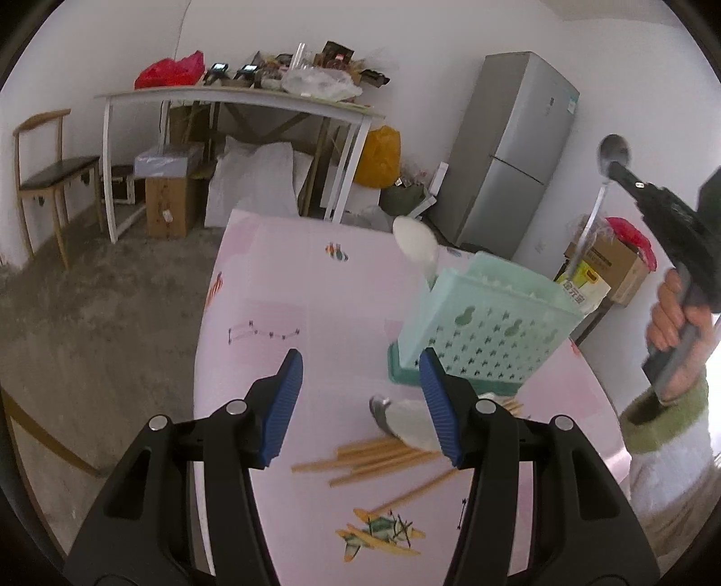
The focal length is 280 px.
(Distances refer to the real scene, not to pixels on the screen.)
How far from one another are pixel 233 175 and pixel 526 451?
1.436 meters

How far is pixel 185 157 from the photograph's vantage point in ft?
3.001

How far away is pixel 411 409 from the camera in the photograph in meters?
0.248

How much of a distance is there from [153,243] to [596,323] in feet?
8.083

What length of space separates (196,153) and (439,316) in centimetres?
134.7

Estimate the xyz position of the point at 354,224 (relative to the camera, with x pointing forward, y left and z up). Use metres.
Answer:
(1.389, 0.040, 0.317)

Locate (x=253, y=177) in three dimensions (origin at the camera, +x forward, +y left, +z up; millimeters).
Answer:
(1271, 566, 564)

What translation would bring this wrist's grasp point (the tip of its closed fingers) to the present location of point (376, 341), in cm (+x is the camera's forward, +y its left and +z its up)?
(19.2, -1.7, -2.9)

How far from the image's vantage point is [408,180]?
1928 mm

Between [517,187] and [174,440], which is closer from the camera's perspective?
[174,440]

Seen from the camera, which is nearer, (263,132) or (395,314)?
(395,314)

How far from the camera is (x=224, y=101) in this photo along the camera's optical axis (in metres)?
0.694

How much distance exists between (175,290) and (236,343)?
84.8 centimetres

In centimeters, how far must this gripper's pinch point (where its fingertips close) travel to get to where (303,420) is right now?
12.8

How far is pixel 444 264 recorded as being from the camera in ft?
1.802

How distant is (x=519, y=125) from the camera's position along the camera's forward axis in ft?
4.563

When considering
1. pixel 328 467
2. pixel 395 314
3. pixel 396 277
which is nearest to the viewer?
pixel 328 467

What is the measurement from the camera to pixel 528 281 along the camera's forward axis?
27.9 centimetres

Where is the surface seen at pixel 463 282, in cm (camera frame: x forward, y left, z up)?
(20.4, -7.8, 0.3)

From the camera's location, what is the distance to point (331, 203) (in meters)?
1.485

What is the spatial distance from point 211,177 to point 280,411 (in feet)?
4.394

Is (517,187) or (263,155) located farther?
(517,187)

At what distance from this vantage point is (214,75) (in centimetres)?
94.5

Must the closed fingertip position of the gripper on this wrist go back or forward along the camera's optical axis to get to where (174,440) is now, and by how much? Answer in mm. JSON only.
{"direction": "back", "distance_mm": 73}

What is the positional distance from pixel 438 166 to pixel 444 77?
30.79 inches

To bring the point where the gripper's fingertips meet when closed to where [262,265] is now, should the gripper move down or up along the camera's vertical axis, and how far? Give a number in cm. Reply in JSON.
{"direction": "up", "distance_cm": 6.5}

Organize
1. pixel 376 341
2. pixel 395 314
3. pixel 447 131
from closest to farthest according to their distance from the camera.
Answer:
pixel 376 341
pixel 395 314
pixel 447 131
